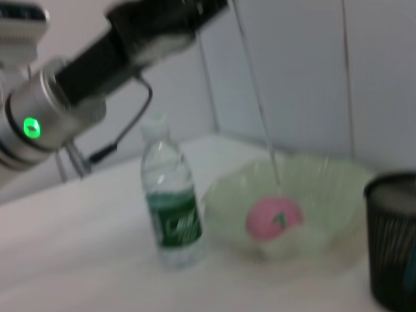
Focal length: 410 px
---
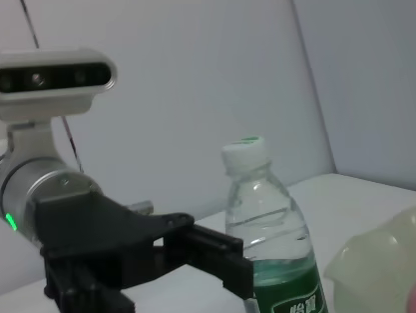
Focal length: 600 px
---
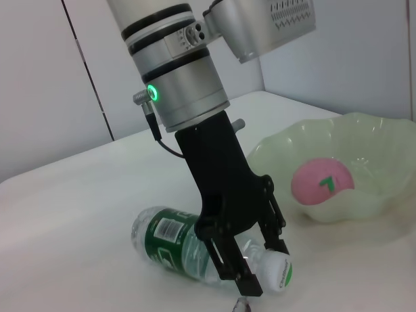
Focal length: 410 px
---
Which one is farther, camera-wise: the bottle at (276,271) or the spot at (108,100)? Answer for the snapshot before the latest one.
spot at (108,100)
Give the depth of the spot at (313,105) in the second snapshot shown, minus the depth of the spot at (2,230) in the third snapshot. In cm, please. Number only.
31.2
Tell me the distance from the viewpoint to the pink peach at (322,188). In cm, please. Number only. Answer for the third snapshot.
43.8
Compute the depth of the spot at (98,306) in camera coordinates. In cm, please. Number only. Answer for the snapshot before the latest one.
29.8
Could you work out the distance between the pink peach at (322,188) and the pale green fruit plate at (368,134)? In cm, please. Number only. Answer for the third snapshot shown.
14.9
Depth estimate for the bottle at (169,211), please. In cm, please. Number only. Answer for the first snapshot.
46.6
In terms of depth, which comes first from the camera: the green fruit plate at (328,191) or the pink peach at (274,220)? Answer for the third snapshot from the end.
pink peach
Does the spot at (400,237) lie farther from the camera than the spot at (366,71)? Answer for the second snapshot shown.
Nope
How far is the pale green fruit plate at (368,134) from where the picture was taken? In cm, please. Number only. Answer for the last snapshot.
54.0
